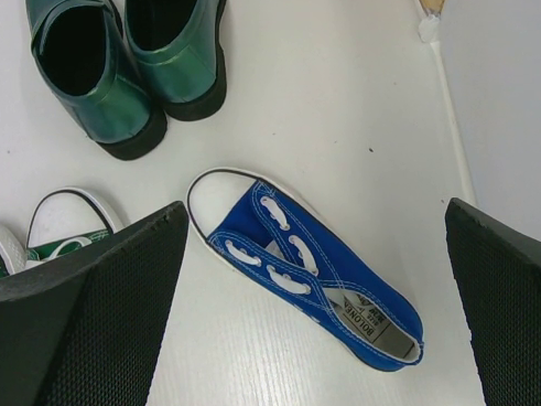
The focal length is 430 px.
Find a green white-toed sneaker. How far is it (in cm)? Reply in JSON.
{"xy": [73, 218], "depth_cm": 39.5}
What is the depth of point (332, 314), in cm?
32.9
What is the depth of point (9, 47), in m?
0.517
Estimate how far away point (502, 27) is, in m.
0.327
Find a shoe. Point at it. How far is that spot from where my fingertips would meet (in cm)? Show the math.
Where the fingertips would meet: at (313, 209), depth ≈ 14.9 cm
Shoe: at (259, 227), depth ≈ 38.4 cm
Ahead = object depth − fingertip depth = 38.4 − 14.9 = 23.5 cm
Right of the fingertips ≈ -5.1 cm
Down from the fingertips ≈ 4.6 cm
Distance = √(ahead² + right² + down²) = √(23.5² + (-5.1)² + 4.6²) = 24.5 cm
